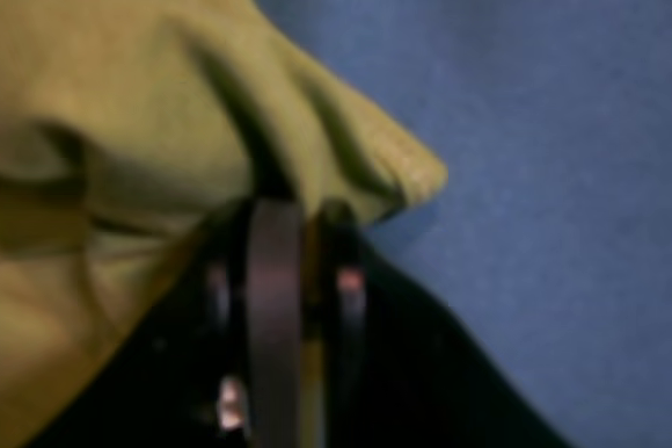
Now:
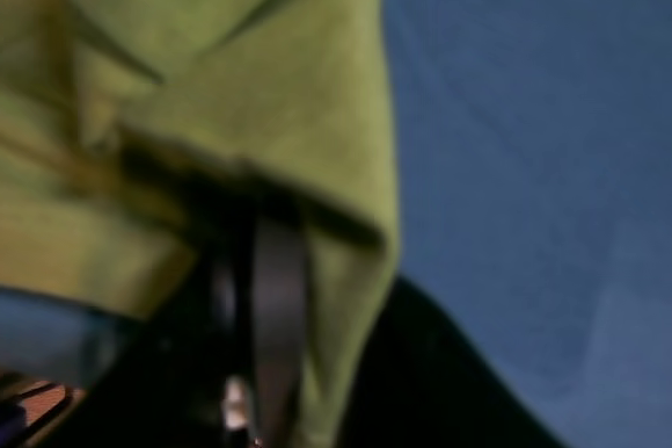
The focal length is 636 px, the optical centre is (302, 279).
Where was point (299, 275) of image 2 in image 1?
moved
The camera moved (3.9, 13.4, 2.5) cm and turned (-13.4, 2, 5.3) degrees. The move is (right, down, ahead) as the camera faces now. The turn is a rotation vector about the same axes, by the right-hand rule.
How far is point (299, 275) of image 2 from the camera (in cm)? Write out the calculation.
Match in image 1: it moved, so can't triangulate
Depth ≈ 9.3 cm
